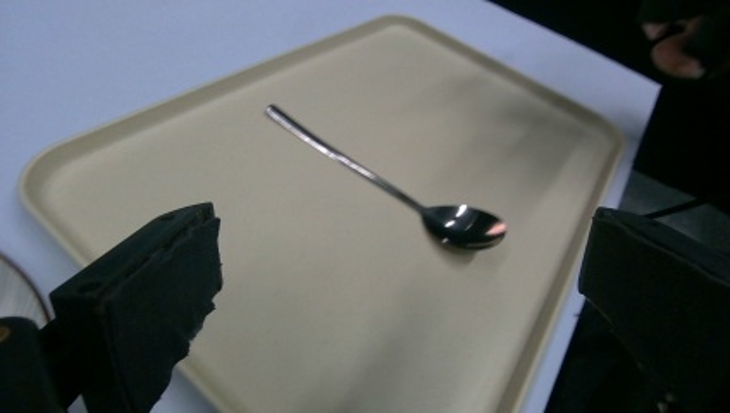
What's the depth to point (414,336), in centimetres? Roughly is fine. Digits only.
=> 19
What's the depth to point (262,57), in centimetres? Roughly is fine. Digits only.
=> 32
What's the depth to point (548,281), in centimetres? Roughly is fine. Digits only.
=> 22
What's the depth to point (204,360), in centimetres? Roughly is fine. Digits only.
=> 16
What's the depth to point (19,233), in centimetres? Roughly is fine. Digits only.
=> 18
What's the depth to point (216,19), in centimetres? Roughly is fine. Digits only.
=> 35
